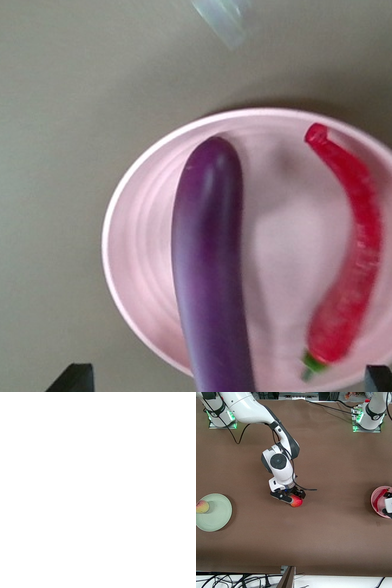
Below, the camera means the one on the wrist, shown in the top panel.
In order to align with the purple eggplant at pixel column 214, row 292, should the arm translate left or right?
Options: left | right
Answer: left
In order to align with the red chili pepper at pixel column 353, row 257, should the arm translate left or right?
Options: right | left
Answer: right
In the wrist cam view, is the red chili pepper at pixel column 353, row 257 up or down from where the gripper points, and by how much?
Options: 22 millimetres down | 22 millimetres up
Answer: 22 millimetres up
